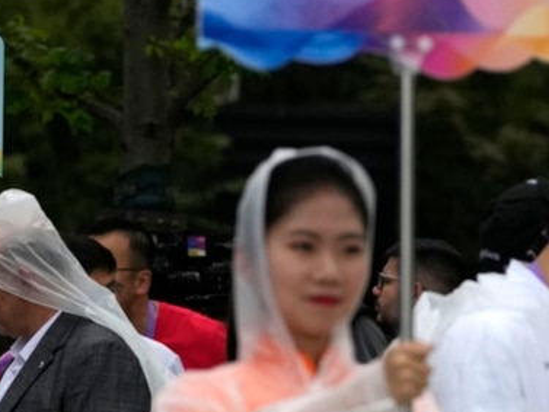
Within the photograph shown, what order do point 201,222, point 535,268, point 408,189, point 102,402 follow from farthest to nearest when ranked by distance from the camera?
1. point 201,222
2. point 102,402
3. point 535,268
4. point 408,189

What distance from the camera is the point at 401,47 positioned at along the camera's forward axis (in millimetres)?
10026

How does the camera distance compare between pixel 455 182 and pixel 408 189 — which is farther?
pixel 455 182

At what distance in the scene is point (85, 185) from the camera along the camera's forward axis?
4570cm

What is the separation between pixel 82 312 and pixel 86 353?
41 cm

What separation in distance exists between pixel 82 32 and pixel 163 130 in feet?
66.6

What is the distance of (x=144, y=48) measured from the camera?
25.9m

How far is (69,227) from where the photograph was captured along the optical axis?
45453 mm

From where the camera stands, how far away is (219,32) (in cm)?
985

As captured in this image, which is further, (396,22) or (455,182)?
(455,182)

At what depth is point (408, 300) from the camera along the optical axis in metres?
9.60

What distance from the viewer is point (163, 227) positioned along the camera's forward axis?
22215mm

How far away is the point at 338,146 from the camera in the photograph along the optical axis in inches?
1573

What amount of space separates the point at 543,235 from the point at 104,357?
333 cm

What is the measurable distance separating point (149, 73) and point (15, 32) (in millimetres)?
788

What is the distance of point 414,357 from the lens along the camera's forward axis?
930cm

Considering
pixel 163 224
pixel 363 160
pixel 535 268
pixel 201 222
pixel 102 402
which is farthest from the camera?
pixel 201 222

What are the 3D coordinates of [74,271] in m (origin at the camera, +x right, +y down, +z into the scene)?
(-0.61, 0.20, 15.67)

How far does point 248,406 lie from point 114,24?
3716 centimetres

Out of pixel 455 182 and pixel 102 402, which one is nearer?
pixel 102 402

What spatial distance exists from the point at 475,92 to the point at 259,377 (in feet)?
144

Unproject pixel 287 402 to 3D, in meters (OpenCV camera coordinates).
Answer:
(0.02, 0.36, 9.46)

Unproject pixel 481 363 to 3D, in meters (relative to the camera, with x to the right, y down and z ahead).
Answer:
(0.46, 0.35, 11.43)
